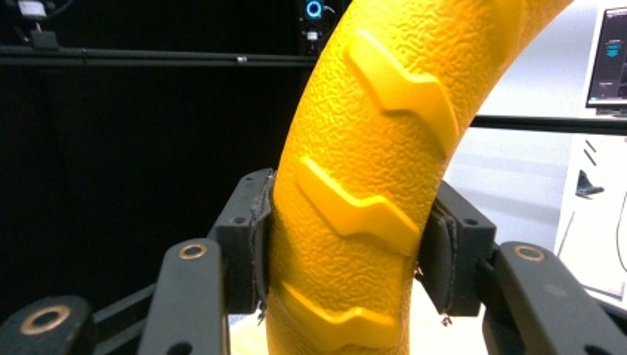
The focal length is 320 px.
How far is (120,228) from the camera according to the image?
98.8 cm

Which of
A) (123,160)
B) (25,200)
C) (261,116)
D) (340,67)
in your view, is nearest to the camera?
(340,67)

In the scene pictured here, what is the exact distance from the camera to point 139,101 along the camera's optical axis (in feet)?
3.093

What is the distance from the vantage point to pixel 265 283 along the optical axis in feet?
0.265

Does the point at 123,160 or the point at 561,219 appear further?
the point at 561,219

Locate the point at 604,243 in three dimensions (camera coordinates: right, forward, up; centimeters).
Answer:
(155.1, 170.1, -35.3)

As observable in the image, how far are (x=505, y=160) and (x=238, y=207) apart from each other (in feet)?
5.718

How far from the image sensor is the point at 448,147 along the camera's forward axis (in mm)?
66

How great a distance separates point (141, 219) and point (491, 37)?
1.140 m

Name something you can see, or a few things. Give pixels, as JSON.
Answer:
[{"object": "ring", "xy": [361, 206]}]

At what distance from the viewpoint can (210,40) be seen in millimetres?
1064

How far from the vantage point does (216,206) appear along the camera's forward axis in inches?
47.49

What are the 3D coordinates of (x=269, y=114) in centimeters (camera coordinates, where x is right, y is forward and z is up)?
(-17.3, 129.4, 25.1)

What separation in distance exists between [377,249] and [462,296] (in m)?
0.024

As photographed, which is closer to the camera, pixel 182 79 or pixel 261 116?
pixel 182 79

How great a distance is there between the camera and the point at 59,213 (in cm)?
87.5

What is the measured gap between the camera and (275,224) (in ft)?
0.261

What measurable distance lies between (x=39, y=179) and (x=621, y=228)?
258.6 centimetres
